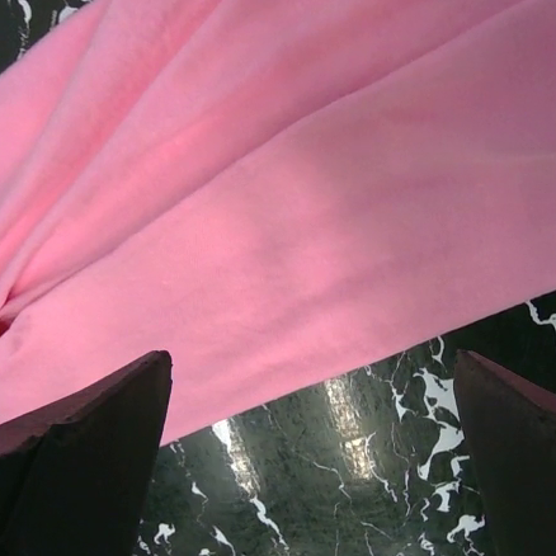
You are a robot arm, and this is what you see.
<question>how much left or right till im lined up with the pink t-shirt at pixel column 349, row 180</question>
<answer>Right by 1.6 cm</answer>
